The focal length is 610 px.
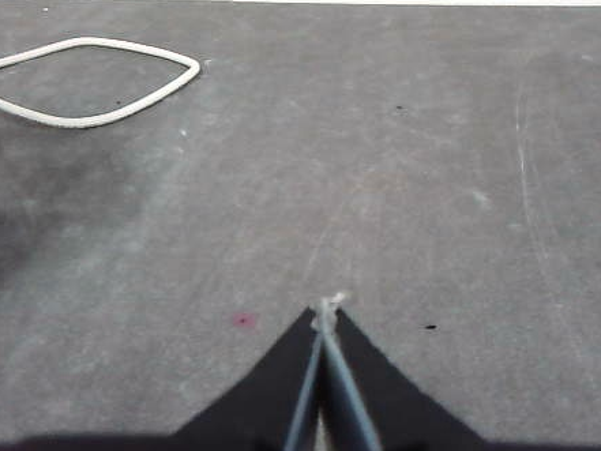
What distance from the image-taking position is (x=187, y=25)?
2.138 ft

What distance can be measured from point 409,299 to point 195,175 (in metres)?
0.17

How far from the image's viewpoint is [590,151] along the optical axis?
426 millimetres

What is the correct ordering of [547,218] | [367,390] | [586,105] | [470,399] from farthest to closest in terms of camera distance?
[586,105], [547,218], [470,399], [367,390]

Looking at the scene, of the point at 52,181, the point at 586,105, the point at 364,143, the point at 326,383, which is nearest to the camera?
the point at 326,383

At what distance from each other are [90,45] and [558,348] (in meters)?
0.51

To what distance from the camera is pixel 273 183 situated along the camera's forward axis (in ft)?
1.31

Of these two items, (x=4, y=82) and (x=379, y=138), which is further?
(x=4, y=82)

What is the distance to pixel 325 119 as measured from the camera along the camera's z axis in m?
0.47

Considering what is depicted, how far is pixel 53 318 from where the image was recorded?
0.30 metres

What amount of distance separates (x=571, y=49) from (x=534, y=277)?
363 millimetres

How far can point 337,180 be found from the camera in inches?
15.75

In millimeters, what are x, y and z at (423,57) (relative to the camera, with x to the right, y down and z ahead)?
(117, -160, 576)

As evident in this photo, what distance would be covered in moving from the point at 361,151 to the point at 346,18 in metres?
0.30

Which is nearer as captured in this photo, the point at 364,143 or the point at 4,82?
the point at 364,143

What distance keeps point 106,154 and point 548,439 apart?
1.073 feet

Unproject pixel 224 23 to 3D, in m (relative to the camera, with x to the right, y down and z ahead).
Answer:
(-0.082, -0.216, 0.656)

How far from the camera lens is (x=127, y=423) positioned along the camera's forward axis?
0.834 feet

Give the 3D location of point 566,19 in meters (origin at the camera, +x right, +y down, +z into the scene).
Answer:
(0.294, -0.228, 0.663)

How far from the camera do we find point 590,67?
550 millimetres

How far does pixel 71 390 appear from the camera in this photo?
0.880 ft

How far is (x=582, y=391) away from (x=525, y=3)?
22.60 inches

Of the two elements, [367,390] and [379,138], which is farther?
[379,138]
